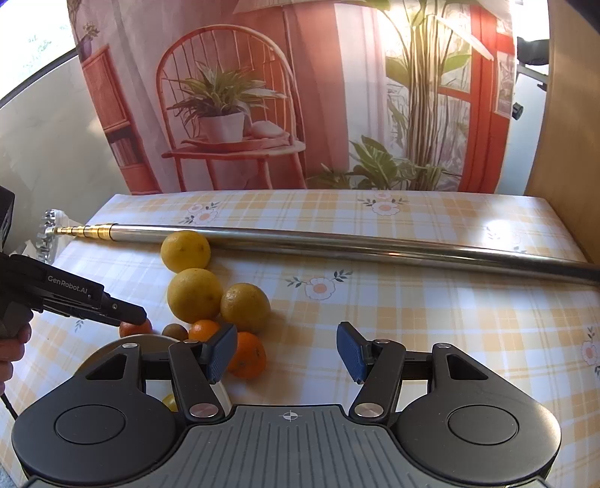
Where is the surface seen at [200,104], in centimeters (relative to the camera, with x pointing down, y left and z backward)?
(-42.2, 23.4, -64.4)

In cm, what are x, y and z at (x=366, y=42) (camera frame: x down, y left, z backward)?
(-44.8, -16.0, -42.8)

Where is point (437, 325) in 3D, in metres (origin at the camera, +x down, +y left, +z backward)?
(0.059, -0.139, -0.231)

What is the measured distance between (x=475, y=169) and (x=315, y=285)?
1.729 feet

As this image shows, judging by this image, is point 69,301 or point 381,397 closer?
point 381,397

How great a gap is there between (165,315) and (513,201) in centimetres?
54.0

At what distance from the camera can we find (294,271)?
0.311m

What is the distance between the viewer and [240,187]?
2.660ft

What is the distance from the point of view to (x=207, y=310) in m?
0.247

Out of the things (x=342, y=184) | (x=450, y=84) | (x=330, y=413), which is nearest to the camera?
(x=330, y=413)

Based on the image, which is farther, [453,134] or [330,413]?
[453,134]

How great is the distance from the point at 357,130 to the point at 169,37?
1.800 ft

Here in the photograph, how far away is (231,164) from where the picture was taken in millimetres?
763

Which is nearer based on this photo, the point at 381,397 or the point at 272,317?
the point at 381,397

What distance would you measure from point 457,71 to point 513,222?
342mm

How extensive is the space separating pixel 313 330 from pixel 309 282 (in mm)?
59

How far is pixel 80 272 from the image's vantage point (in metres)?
0.377

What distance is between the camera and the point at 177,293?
0.247 m

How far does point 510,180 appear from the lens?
499mm

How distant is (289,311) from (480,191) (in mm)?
586

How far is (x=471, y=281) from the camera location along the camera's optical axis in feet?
0.835

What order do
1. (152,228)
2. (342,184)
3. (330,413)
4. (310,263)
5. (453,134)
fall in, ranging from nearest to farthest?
(330,413), (310,263), (152,228), (453,134), (342,184)

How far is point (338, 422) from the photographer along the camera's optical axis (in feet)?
0.177
